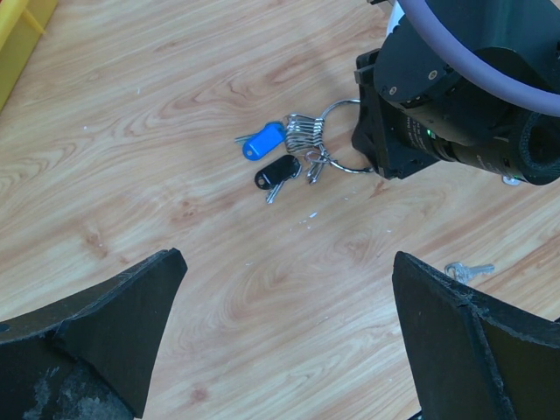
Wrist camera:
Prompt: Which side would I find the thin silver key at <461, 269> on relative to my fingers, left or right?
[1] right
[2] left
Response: [1]

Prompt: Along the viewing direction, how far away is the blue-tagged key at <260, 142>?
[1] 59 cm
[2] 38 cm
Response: [2]

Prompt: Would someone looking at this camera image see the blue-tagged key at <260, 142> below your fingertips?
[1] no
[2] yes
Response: [1]

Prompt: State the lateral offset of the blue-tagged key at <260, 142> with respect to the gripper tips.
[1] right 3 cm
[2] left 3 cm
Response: [2]

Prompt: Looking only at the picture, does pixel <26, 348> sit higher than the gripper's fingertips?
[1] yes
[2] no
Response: [2]

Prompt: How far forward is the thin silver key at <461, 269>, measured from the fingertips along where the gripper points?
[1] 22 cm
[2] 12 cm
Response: [2]

